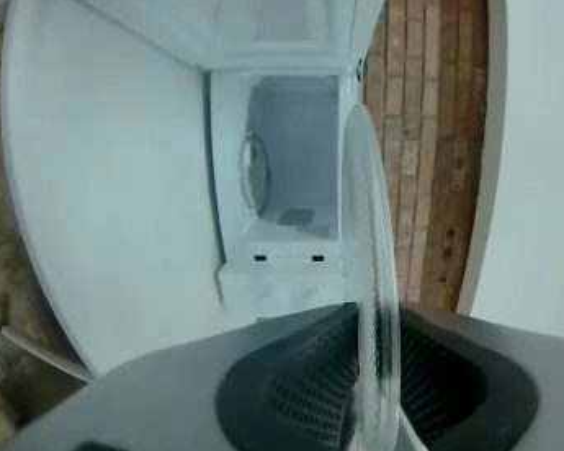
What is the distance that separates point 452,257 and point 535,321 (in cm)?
56.3

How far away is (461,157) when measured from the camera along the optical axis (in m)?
0.625

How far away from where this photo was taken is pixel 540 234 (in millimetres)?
550

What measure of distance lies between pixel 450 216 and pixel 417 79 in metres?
0.477

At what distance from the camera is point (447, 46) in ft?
1.642

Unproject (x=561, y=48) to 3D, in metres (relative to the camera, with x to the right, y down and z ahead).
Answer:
(0.805, -0.517, 0.300)

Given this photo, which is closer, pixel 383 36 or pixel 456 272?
pixel 383 36

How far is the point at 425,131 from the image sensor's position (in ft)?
2.022

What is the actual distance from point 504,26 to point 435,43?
212 mm

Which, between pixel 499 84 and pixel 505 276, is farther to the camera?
pixel 505 276

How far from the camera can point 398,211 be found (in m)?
0.729

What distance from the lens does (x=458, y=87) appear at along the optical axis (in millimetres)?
542

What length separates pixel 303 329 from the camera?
8.9 cm

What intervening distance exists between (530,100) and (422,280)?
721 mm

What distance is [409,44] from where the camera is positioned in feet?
1.726

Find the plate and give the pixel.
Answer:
(371, 252)

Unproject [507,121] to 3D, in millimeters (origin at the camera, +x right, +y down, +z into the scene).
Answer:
(598, -268, 442)

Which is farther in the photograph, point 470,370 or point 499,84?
point 499,84
